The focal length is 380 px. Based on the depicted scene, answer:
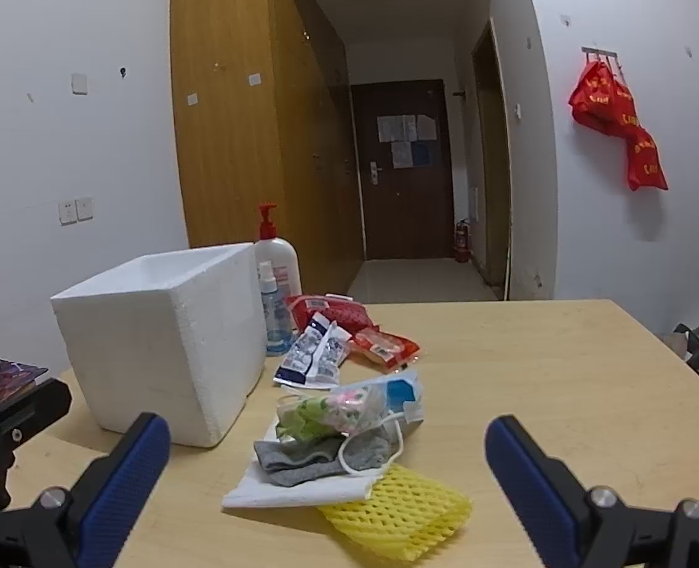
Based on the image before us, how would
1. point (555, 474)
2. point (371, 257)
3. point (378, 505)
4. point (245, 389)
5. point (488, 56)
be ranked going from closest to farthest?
point (555, 474) < point (378, 505) < point (245, 389) < point (488, 56) < point (371, 257)

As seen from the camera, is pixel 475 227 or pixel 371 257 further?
pixel 371 257

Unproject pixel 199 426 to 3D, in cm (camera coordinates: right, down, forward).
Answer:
(-13.5, 12.9, 30.6)

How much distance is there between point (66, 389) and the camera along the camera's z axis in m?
0.13

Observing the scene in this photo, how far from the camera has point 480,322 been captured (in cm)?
56.0

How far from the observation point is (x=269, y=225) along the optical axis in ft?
1.84

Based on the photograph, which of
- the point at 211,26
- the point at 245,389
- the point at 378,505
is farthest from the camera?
the point at 211,26

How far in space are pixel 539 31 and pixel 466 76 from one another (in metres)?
2.07

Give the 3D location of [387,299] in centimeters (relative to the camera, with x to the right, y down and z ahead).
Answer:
(30.5, 12.2, 302.7)

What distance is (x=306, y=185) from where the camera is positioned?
7.033ft

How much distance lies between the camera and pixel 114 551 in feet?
0.19

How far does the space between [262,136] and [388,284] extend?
199.6 cm

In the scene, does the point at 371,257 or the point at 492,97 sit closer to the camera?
the point at 492,97

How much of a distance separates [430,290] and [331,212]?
1.07 metres

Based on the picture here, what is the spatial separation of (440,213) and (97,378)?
4121mm

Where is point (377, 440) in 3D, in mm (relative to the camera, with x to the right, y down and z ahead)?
(23, 119, 271)

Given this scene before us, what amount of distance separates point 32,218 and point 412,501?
4.492ft

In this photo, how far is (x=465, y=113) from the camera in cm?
348.9

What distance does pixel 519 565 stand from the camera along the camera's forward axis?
17.1cm

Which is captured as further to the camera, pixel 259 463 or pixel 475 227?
pixel 475 227

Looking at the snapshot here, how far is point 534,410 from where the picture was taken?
33.3cm

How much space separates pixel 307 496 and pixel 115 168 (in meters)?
1.61

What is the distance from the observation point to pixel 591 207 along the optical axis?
1.44 metres
